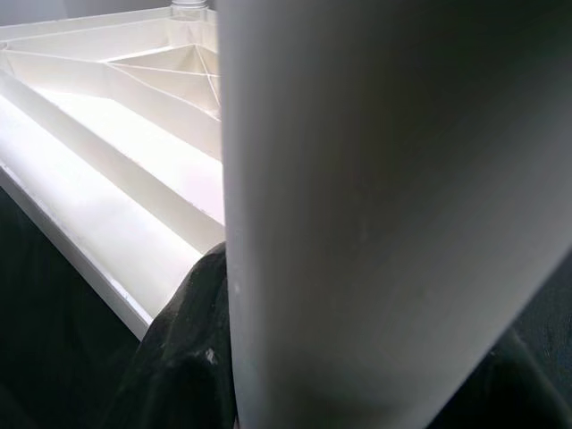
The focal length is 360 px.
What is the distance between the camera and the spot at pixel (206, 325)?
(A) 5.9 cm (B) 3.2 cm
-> A
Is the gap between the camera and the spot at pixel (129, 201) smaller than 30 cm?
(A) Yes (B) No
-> A
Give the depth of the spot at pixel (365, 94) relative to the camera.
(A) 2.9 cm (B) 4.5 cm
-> B
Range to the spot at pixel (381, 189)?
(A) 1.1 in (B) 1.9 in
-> B
